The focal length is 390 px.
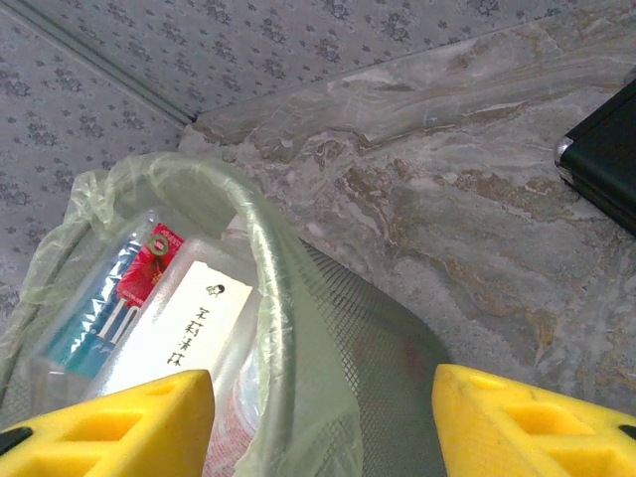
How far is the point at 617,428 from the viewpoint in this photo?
0.062 metres

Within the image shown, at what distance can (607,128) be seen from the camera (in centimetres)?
29.5

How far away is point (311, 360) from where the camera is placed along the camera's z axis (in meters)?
0.142

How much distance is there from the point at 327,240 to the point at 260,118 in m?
0.312

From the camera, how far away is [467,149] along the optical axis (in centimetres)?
43.4

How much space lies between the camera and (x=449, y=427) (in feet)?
0.273

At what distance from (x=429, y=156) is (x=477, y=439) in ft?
1.395

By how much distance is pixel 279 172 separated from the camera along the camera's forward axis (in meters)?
0.614

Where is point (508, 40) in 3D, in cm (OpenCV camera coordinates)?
(22.3, -23.4, 45.3)

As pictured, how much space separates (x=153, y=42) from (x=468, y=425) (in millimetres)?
784

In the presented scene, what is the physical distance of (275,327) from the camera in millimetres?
133

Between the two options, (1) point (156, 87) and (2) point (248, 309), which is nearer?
(2) point (248, 309)

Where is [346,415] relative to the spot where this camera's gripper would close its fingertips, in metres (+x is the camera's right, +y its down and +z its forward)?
(0.010, 0.035, 0.061)

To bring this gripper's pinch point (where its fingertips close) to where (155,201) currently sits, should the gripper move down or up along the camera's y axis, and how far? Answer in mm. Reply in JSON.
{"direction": "up", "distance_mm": 60}

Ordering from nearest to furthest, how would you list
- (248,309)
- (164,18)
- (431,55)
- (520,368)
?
(248,309), (520,368), (431,55), (164,18)

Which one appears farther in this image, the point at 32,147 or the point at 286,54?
the point at 32,147

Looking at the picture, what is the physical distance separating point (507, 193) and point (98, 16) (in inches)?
27.67

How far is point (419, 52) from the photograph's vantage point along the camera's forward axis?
0.551 meters

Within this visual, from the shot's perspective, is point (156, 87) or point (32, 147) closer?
point (32, 147)

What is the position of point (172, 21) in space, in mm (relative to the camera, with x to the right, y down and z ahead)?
(-236, -350, 617)

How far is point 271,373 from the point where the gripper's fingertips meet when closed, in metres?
0.038

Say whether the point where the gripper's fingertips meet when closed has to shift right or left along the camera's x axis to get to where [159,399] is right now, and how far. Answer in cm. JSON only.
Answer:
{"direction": "left", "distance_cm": 3.2}

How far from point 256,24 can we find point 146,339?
546 millimetres

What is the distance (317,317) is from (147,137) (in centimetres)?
80.8

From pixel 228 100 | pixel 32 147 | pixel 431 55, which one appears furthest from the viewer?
pixel 228 100

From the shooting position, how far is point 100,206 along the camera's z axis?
259 mm

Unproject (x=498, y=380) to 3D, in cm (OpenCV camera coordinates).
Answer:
(3.8, 3.0, 8.1)
